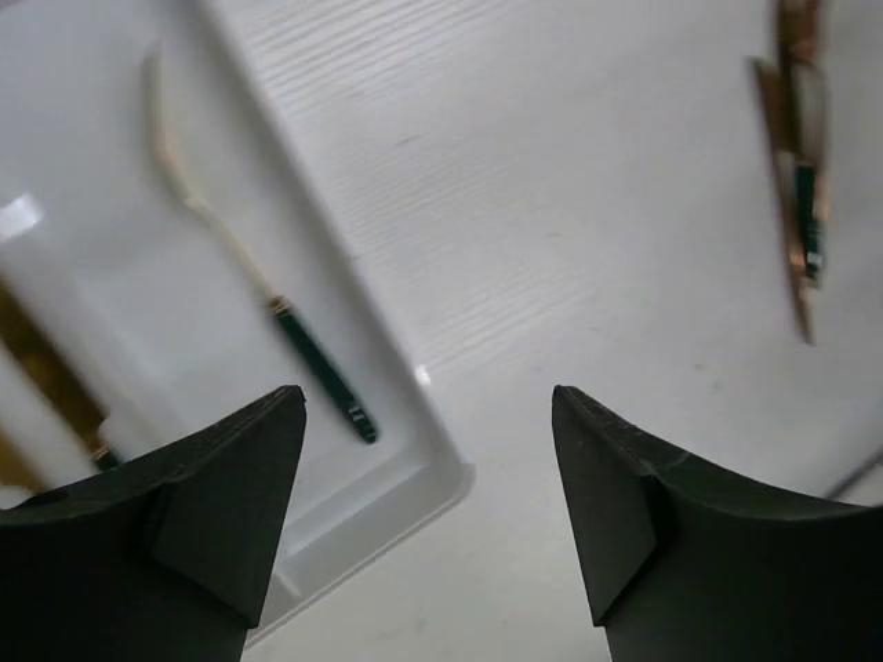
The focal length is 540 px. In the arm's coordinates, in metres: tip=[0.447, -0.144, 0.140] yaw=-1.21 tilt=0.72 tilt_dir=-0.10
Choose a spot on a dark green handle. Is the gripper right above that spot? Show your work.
Dark green handle: pixel (295, 331)
Spot straight below the gripper: (341, 313)
Error right in the picture ≈ -0.023 m
Error up in the picture ≈ -0.004 m
Picture right, in the arm's axes = (cos(yaw), sin(yaw)) = (cos(-1.21), sin(-1.21)) = (0.353, -0.936)
Picture up, in the arm's axes = (-sin(yaw), cos(yaw)) = (0.936, 0.353)
Move = error right × picture right + error up × picture up = -0.023 × (0.353, -0.936) + (-0.004) × (0.936, 0.353) = (-0.012, 0.020) m
New position = tip + move = (0.447, -0.144) + (-0.012, 0.020) = (0.435, -0.124) m
Length of the move = √((-0.012)² + 0.020²) = 0.023 m
Lined up (within 0.02 m)? 0.023 ≥ 0.02, so no
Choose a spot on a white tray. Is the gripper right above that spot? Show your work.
White tray: pixel (117, 265)
Spot straight below the gripper: (341, 313)
Error right in the picture ≈ -0.091 m
Error up in the picture ≈ 0.029 m
Picture right, in the arm's axes = (cos(yaw), sin(yaw)) = (cos(-1.21), sin(-1.21)) = (0.353, -0.936)
Picture up, in the arm's axes = (-sin(yaw), cos(yaw)) = (0.936, 0.353)
Move = error right × picture right + error up × picture up = -0.091 × (0.353, -0.936) + 0.029 × (0.936, 0.353) = (-0.005, 0.095) m
New position = tip + move = (0.447, -0.144) + (-0.005, 0.095) = (0.442, -0.049) m
Length of the move = √((-0.005)² + 0.095²) = 0.095 m
Lined up (within 0.02 m)? 0.095 ≥ 0.02, so no
